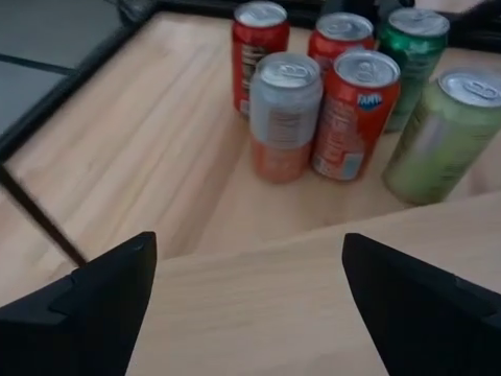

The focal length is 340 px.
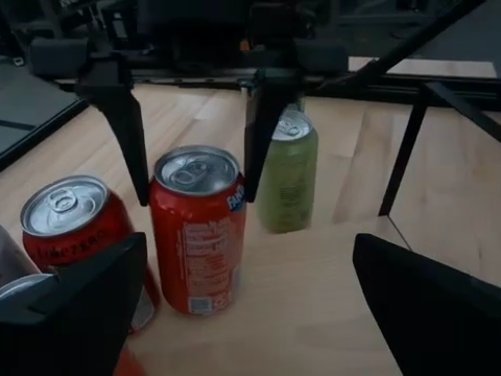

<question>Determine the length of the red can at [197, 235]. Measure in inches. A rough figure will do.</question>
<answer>Probably 5 inches.</answer>
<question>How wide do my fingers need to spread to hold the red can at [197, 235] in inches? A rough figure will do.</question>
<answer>I'd put it at 2 inches.</answer>
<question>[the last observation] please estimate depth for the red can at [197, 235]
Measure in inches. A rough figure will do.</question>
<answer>I'd estimate 8 inches.</answer>
